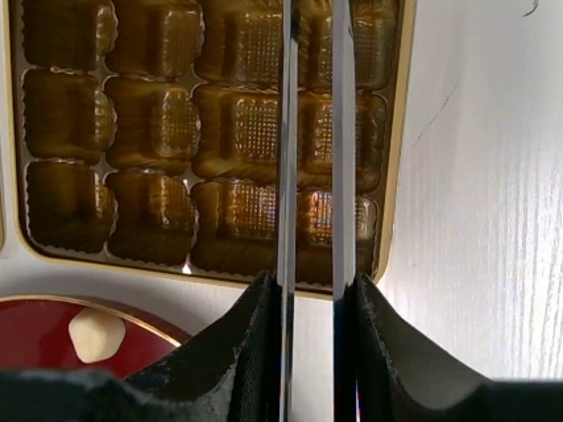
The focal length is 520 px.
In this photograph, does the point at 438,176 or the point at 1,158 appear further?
the point at 1,158

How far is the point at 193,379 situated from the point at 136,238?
202mm

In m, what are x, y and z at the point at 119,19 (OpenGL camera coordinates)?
(-0.074, 0.088, -0.244)

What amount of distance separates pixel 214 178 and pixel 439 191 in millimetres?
117

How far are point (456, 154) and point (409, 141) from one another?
0.081ft

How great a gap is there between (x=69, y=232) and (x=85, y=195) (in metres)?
0.025

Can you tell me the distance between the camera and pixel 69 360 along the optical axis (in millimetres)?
332

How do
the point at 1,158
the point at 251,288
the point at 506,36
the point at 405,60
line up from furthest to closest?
the point at 1,158
the point at 506,36
the point at 405,60
the point at 251,288

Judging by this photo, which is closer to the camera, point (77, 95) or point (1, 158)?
point (77, 95)

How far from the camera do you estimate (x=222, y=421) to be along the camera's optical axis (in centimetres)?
5.9

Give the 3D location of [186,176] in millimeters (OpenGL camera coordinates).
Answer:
(-49, 18, -277)

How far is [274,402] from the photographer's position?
0.116m

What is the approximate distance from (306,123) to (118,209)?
0.101 m

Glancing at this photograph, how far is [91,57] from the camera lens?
0.283 metres

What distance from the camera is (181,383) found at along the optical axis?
2.86 inches

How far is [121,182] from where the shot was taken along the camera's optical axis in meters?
0.258

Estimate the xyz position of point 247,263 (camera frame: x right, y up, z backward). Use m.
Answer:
(-0.016, -0.026, -0.254)

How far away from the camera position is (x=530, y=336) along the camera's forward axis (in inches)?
10.25

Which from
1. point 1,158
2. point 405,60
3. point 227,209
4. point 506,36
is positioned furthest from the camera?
point 1,158

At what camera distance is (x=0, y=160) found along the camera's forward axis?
1.053ft

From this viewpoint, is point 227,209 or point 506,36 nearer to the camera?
point 506,36

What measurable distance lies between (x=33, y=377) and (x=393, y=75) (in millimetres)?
190

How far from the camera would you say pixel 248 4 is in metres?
0.250
